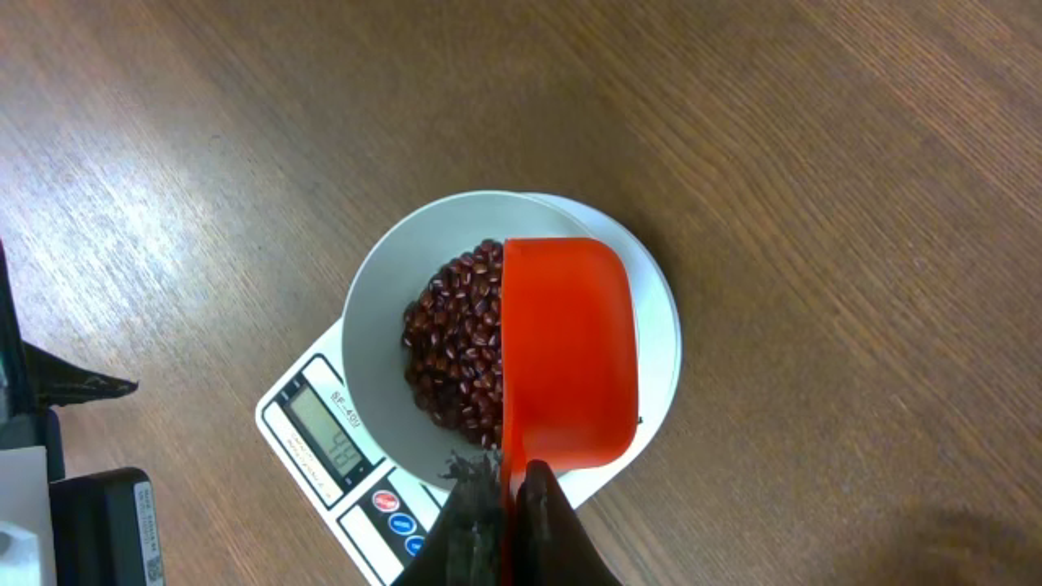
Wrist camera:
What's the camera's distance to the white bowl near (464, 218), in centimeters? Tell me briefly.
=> From where the picture was taken, the white bowl near (464, 218) is about 23.0 centimeters away.
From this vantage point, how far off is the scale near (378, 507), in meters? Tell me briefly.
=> The scale near (378, 507) is at a depth of 0.279 meters.
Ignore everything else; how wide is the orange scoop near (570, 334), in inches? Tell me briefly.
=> The real-world width of the orange scoop near (570, 334) is close to 1.1 inches.
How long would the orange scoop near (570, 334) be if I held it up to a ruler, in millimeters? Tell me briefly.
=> The estimate for the length of the orange scoop near (570, 334) is 50 millimeters.
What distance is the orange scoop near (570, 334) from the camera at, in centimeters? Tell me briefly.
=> Measured from the camera, the orange scoop near (570, 334) is 10.8 centimeters away.
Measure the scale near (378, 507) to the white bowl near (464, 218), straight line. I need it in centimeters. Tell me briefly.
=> The Euclidean distance from the scale near (378, 507) to the white bowl near (464, 218) measures 16.2 centimeters.
